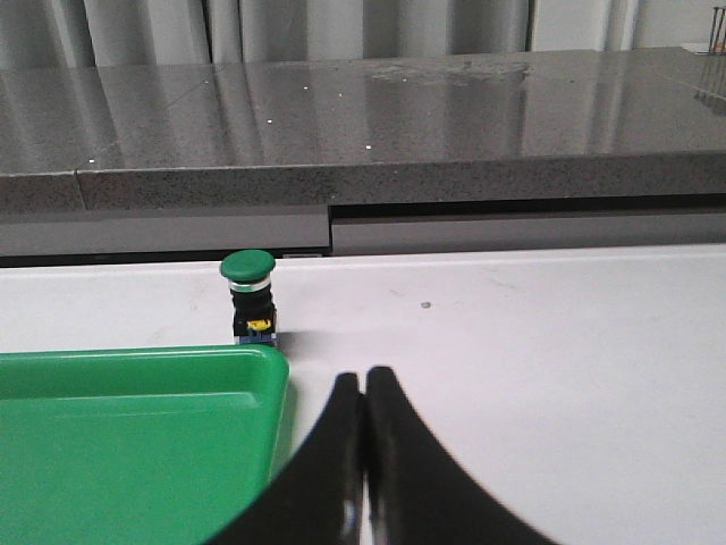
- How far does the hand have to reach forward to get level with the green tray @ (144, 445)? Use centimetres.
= 18.7
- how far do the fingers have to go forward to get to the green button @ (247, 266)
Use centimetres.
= 26.2
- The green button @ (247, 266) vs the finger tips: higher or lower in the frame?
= higher
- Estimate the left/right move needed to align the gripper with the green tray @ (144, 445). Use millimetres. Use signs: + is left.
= +137
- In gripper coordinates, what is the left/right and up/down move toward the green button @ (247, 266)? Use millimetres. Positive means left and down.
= (+82, +69)
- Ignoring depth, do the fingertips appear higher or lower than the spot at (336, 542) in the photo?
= higher
